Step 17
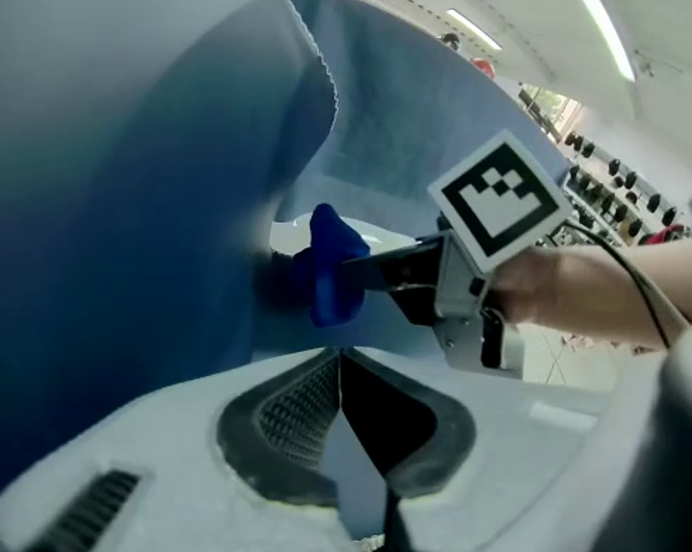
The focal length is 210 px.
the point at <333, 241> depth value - 221 millimetres
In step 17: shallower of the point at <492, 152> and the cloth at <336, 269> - the point at <492, 152>
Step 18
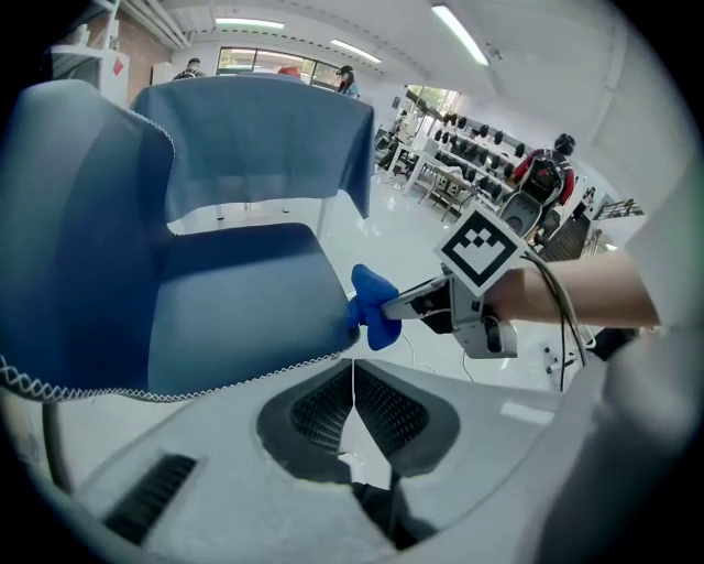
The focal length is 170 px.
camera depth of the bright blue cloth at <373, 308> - 249 millimetres
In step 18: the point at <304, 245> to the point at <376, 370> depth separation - 323 millimetres
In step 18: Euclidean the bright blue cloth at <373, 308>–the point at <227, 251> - 340 millimetres
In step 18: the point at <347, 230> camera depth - 1303 millimetres
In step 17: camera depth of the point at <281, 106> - 134 millimetres
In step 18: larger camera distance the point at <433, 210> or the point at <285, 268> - the point at <433, 210>
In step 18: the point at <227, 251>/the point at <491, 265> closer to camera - the point at <491, 265>
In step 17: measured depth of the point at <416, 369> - 86 millimetres
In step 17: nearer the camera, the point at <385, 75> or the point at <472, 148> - the point at <385, 75>
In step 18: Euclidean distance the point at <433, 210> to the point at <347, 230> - 1893 millimetres
